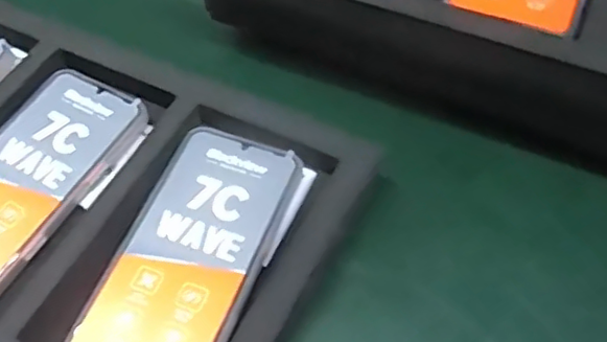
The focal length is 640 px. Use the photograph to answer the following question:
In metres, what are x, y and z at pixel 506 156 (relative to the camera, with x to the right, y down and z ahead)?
(0.127, -0.009, 0.418)

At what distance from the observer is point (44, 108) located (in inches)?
16.52

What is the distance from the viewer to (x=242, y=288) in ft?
1.133

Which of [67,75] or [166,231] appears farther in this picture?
[67,75]

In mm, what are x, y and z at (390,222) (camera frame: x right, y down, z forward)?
(52, 32, 394)

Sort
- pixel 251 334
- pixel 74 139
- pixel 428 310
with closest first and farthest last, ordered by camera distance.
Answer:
pixel 251 334 < pixel 428 310 < pixel 74 139

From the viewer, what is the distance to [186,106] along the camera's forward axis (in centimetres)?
41.3

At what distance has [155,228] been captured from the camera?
36.6 centimetres

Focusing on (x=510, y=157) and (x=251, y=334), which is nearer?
(x=251, y=334)

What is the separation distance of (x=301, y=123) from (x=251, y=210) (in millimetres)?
70

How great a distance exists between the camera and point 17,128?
0.410 metres

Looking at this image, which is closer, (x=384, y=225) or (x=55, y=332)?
(x=55, y=332)

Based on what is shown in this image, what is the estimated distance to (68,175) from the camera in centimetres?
38.8

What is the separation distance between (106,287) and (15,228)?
0.232ft

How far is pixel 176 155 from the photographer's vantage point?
15.53 inches

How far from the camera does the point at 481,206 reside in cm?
40.0

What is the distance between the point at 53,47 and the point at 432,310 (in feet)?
1.012

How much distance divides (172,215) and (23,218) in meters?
0.090

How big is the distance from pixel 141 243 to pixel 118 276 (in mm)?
23

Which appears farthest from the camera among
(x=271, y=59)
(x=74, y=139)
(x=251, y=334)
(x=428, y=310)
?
(x=271, y=59)

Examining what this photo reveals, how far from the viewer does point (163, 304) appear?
33.9cm

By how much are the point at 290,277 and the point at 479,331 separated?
10.9cm

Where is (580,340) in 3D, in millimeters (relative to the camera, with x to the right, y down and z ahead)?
(149, 92, 355)
